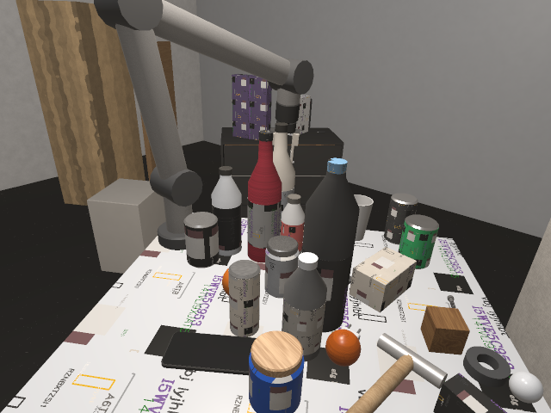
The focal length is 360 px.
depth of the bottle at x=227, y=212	82.1 cm
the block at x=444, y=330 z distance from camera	60.3 cm
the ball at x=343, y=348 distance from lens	56.5 cm
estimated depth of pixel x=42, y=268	219.1 cm
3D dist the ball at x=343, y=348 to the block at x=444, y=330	18.0 cm
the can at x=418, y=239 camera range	81.1 cm
